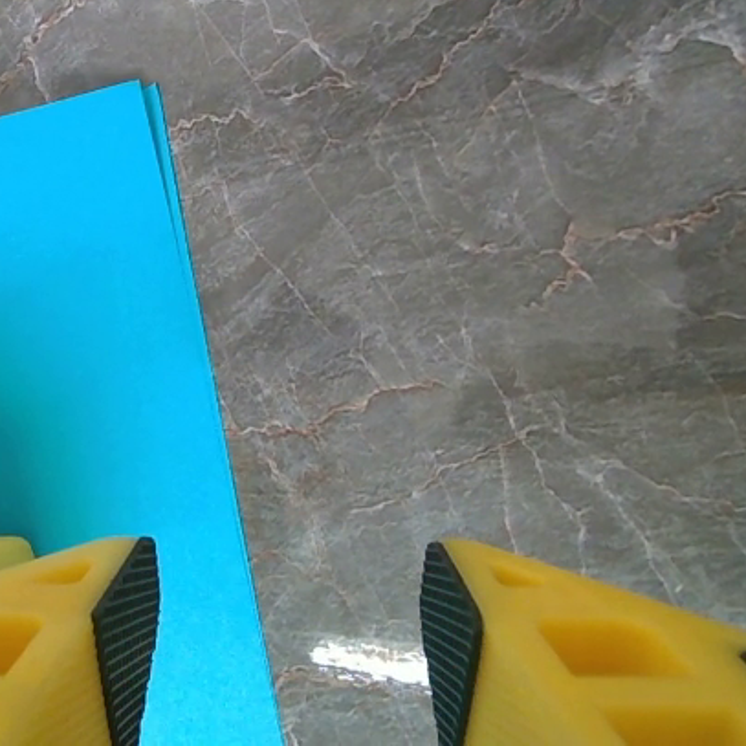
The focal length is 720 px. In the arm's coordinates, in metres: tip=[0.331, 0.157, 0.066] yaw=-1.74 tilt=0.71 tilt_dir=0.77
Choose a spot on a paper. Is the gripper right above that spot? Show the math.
Paper: at (33, 233)
Spot straight below the gripper: (442, 473)
Offset right in the image ≈ -0.102 m
Offset up in the image ≈ 0.046 m
Image right, in the arm's axes = (cos(yaw), sin(yaw)) = (cos(-1.74), sin(-1.74)) = (-0.168, -0.986)
Image up, in the arm's axes = (-sin(yaw), cos(yaw)) = (0.986, -0.168)
Move = offset right · image right + offset up · image up = -0.102 · (-0.168, -0.986) + 0.046 · (0.986, -0.168) = (0.062, 0.093) m
Goal = tip + move = (0.331, 0.157) + (0.062, 0.093) = (0.393, 0.250) m
Length of the move = √(0.062² + 0.093²) = 0.112 m
Lined up (within 0.02 m)? 0.112 ≥ 0.02, so no
